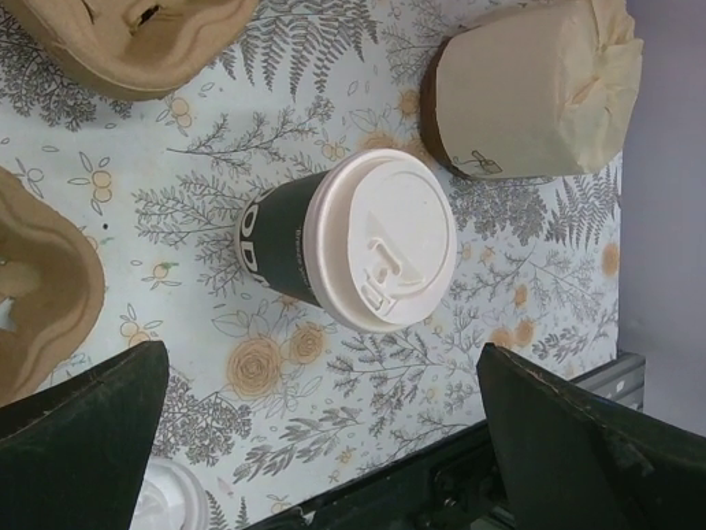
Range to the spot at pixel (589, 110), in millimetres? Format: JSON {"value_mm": 342}
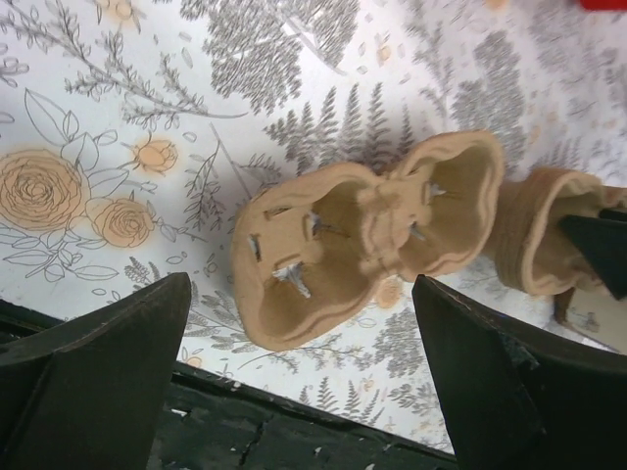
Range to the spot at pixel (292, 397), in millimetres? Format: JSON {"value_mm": 306}
